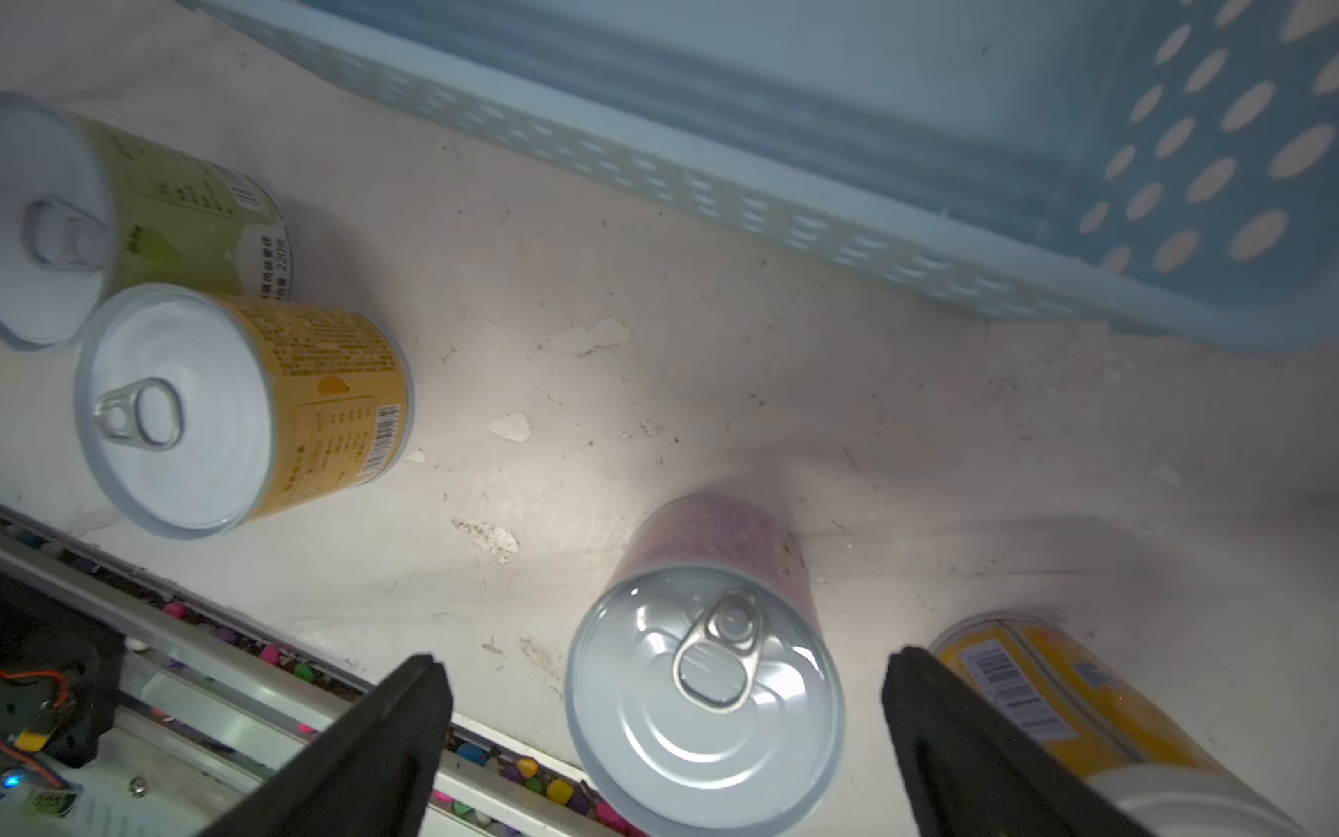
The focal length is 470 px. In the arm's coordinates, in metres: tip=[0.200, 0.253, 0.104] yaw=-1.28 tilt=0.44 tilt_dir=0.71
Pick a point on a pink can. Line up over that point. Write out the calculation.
Pink can: pixel (704, 687)
Where the gripper would land: (685, 605)
Offset right in the image ≈ 0.005 m
Offset up in the image ≈ -0.021 m
Image right, in the arm's axes = (cos(yaw), sin(yaw)) = (cos(-1.28), sin(-1.28)) = (0.287, -0.958)
Image up, in the arm's axes = (-sin(yaw), cos(yaw)) = (0.958, 0.287)
Move = offset right × image right + offset up × image up = 0.005 × (0.287, -0.958) + (-0.021) × (0.958, 0.287) = (-0.019, -0.011) m
Goal = tip + move = (0.200, 0.253) + (-0.019, -0.011) = (0.181, 0.242) m
Length of the move = √((-0.019)² + (-0.011)²) = 0.022 m
Lined up already (within 0.02 m)? 0.022 ≥ 0.02, so no
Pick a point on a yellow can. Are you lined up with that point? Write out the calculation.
Yellow can: pixel (244, 405)
Where the gripper would land: (685, 605)
Offset right in the image ≈ -0.134 m
Offset up in the image ≈ 0.047 m
Image right, in the arm's axes = (cos(yaw), sin(yaw)) = (cos(-1.28), sin(-1.28)) = (0.287, -0.958)
Image up, in the arm's axes = (-sin(yaw), cos(yaw)) = (0.958, 0.287)
Move = offset right × image right + offset up × image up = -0.134 × (0.287, -0.958) + 0.047 × (0.958, 0.287) = (0.007, 0.142) m
Goal = tip + move = (0.200, 0.253) + (0.007, 0.142) = (0.207, 0.395) m
Length of the move = √(0.007² + 0.142²) = 0.142 m
Lined up (within 0.02 m)? 0.142 ≥ 0.02, so no
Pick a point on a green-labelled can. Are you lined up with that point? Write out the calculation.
Green-labelled can: pixel (118, 213)
Where the gripper would land: (685, 605)
Offset right in the image ≈ -0.175 m
Offset up in the image ≈ 0.102 m
Image right, in the arm's axes = (cos(yaw), sin(yaw)) = (cos(-1.28), sin(-1.28)) = (0.287, -0.958)
Image up, in the arm's axes = (-sin(yaw), cos(yaw)) = (0.958, 0.287)
Move = offset right × image right + offset up × image up = -0.175 × (0.287, -0.958) + 0.102 × (0.958, 0.287) = (0.047, 0.197) m
Goal = tip + move = (0.200, 0.253) + (0.047, 0.197) = (0.247, 0.450) m
Length of the move = √(0.047² + 0.197²) = 0.203 m
Lined up (within 0.02 m)? 0.203 ≥ 0.02, so no
